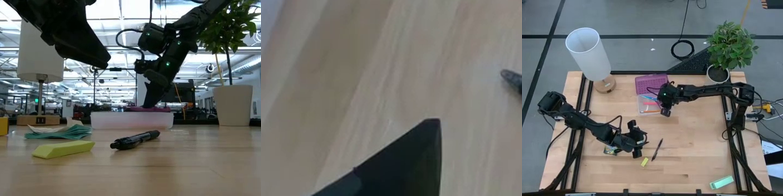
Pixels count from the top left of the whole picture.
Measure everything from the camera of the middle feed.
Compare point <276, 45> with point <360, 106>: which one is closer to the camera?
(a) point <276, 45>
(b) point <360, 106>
b
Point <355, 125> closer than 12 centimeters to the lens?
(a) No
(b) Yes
a
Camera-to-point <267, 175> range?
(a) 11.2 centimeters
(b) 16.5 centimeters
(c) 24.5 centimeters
c
